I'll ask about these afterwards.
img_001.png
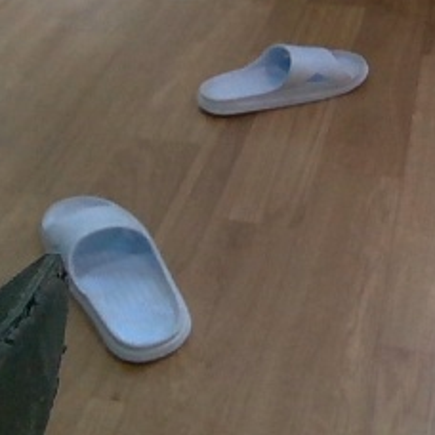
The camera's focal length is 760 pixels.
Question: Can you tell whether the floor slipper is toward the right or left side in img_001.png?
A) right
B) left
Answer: B) left

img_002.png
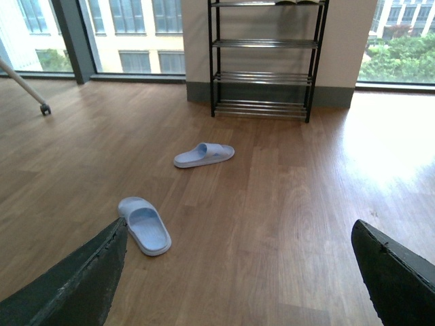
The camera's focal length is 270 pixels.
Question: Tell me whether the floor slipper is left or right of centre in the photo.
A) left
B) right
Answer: A) left

